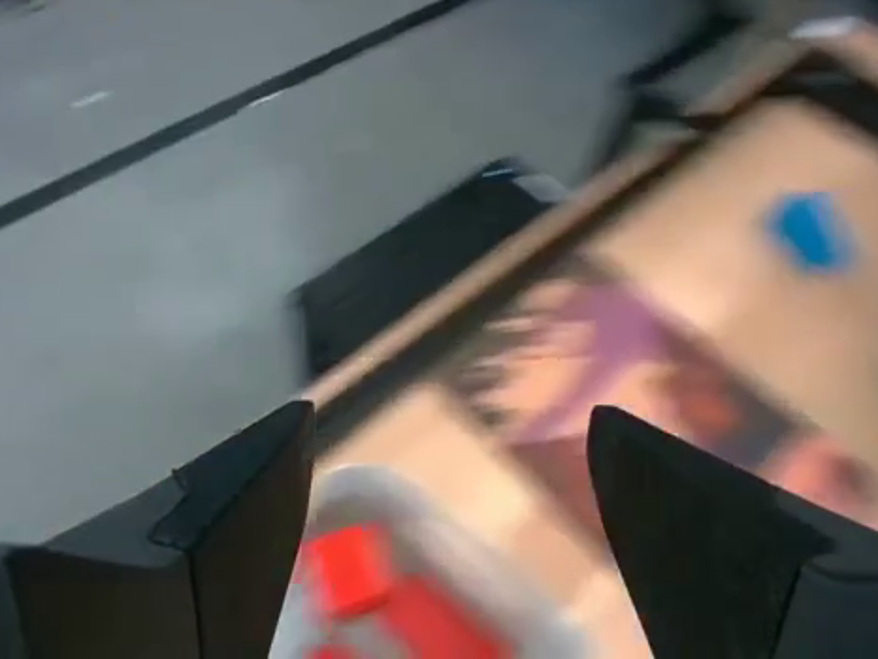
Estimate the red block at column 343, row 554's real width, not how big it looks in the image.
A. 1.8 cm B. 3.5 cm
B. 3.5 cm

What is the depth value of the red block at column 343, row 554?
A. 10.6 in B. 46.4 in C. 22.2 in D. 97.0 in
A. 10.6 in

